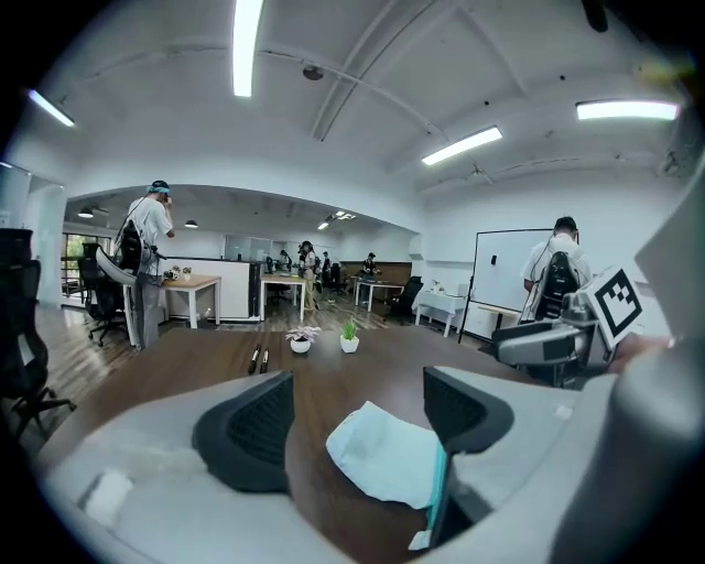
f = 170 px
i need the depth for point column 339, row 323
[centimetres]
292.7 cm
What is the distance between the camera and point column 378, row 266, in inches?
205.4 in
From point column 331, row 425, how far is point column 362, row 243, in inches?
206.5 in
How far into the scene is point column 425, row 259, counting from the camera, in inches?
142.5 in
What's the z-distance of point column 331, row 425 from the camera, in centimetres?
24.6 cm
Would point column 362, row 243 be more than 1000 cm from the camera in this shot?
nope
